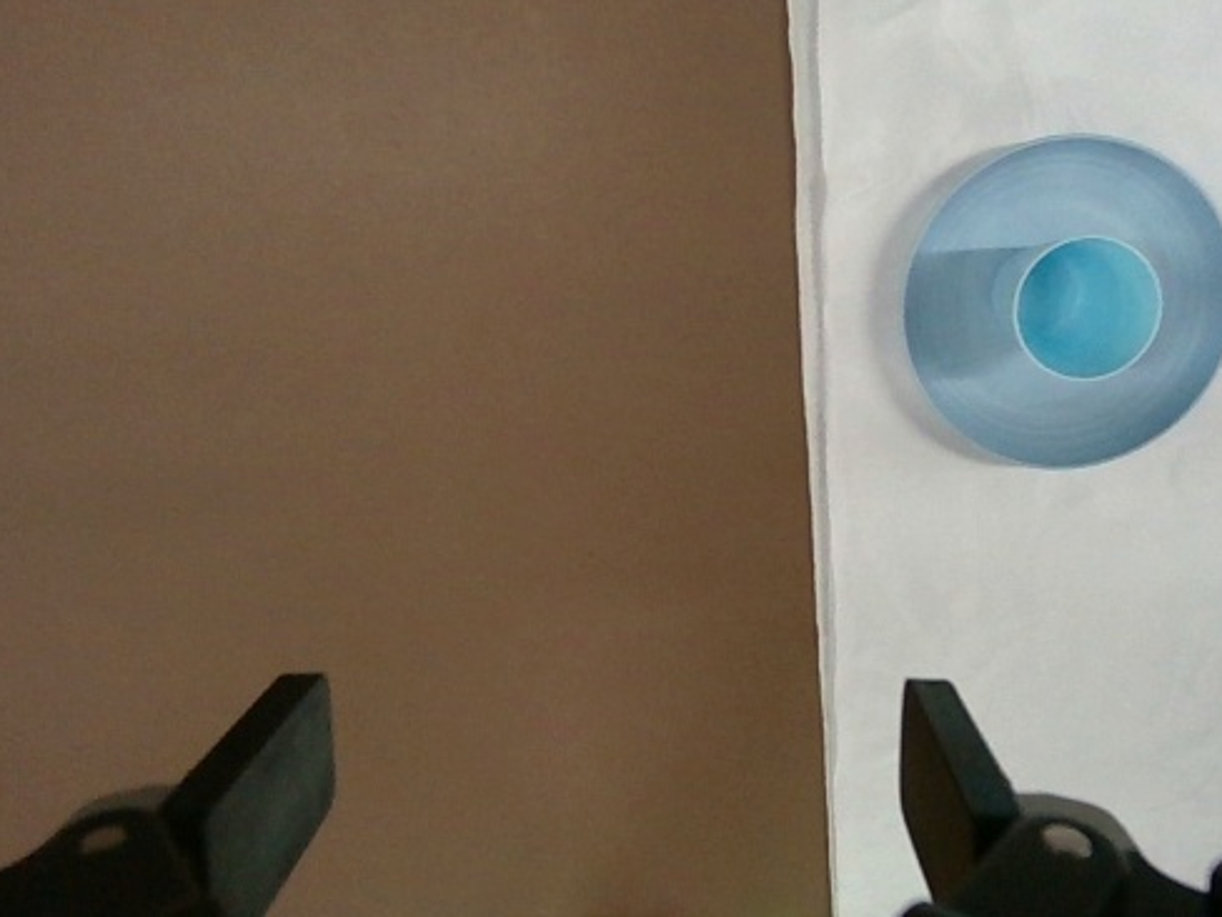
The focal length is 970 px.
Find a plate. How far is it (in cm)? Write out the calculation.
Location: (967, 362)
Edges: (1069, 139), (1069, 467)
Size in the image = 467 - 139 = 328 px
True size ≈ 19.7 cm
Distance = focal length * true size / size in the image = 970 * 19.7 / 328 = 58.3 cm
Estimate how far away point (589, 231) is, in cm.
59.2
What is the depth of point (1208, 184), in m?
0.578
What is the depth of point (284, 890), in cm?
67.7
